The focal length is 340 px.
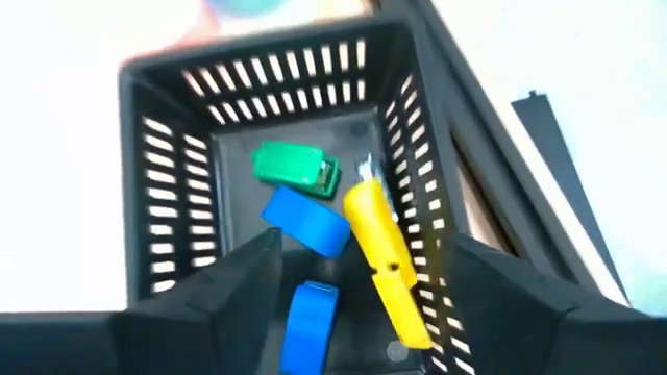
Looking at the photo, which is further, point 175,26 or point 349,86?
point 175,26

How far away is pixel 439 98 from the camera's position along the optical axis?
120mm

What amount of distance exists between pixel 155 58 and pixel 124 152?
38 millimetres

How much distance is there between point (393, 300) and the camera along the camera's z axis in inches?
5.57

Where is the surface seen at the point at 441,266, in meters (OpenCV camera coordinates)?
(0.040, 0.029, 0.124)

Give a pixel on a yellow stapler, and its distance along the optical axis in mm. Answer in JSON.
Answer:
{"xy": [385, 259], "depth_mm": 144}

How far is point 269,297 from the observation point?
0.091 meters

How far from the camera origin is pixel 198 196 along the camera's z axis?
15.7 cm

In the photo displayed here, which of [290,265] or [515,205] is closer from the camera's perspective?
[515,205]

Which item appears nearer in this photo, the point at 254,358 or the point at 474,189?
the point at 254,358

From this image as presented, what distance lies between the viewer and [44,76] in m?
0.192

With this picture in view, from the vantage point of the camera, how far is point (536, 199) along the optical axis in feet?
0.456

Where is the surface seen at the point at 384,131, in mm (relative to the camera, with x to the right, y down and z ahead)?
(25, -27, 166)

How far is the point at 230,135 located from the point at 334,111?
5.5cm

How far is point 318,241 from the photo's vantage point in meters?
0.140

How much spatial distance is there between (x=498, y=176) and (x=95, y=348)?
145 millimetres

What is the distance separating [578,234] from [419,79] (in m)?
0.093

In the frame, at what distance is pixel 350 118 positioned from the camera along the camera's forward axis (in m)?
0.172
